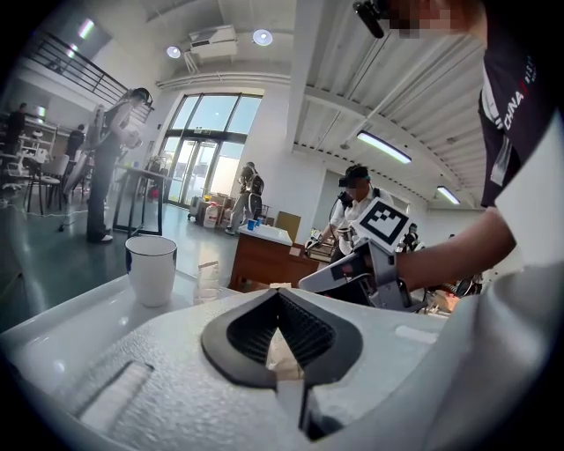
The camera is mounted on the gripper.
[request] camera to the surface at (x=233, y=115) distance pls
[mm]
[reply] 3586 millimeters, roughly.
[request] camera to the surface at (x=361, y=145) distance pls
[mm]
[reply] 2490 millimeters, roughly.
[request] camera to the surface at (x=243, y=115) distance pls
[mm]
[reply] 3584 millimeters, roughly.
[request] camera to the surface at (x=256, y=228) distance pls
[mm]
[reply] 1178 millimeters, roughly.
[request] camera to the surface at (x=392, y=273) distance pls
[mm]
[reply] 129 millimeters, roughly.
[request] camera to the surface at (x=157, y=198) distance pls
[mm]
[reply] 3389 millimeters, roughly.
